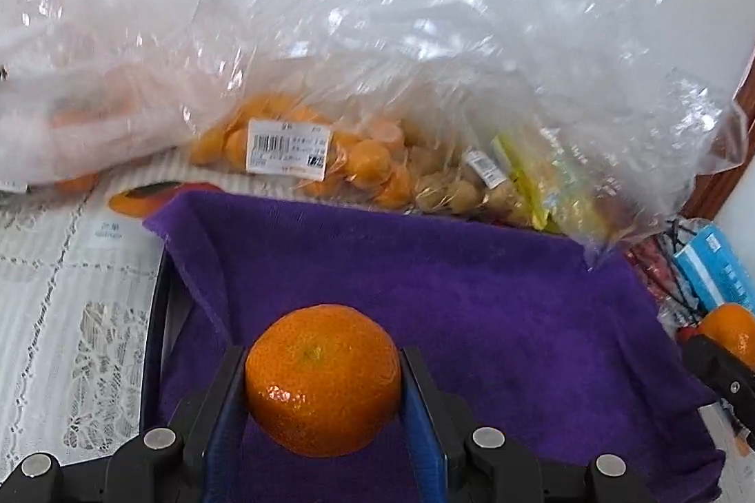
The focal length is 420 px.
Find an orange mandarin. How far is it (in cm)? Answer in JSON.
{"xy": [323, 378], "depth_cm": 9.7}
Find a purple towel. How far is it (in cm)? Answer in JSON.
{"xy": [502, 323], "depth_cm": 24.5}
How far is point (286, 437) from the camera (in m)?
0.098
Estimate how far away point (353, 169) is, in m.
0.278
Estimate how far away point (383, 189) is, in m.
0.292
